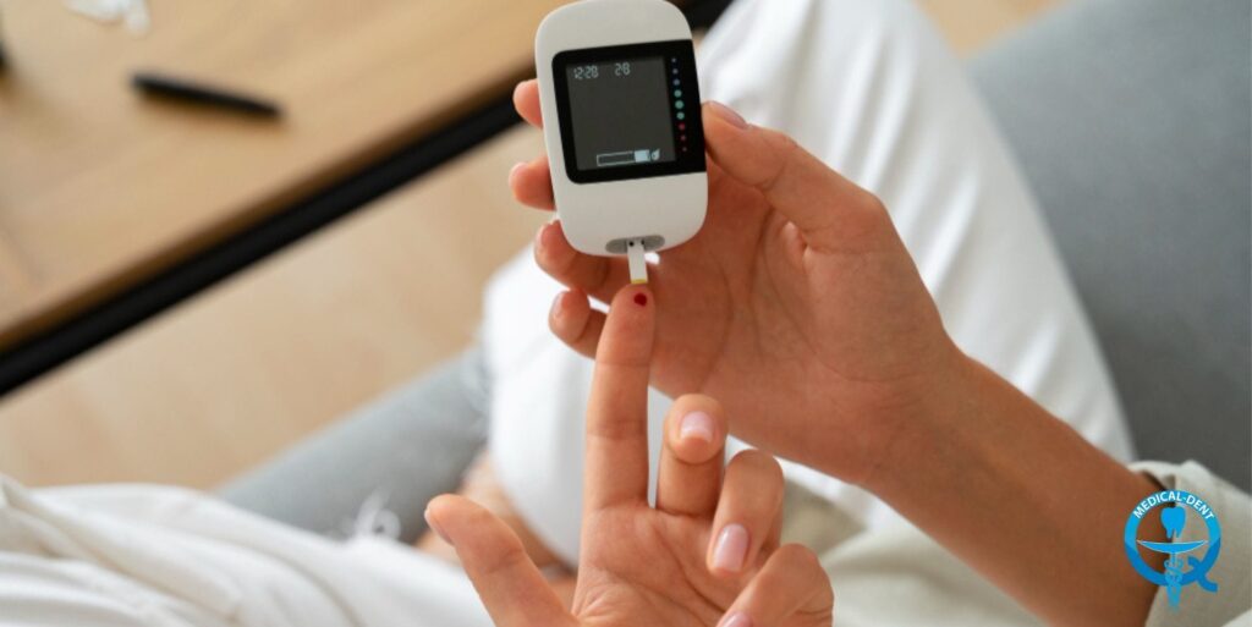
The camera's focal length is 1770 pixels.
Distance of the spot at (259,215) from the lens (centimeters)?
roughly 72.4 centimeters

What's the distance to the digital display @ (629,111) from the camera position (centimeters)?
roughly 57.3 centimeters

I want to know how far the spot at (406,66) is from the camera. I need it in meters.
roughly 0.746 meters

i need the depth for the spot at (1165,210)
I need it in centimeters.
roughly 75.5 centimeters

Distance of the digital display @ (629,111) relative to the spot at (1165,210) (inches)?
roughly 11.6 inches

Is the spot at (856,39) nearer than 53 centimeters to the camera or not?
no

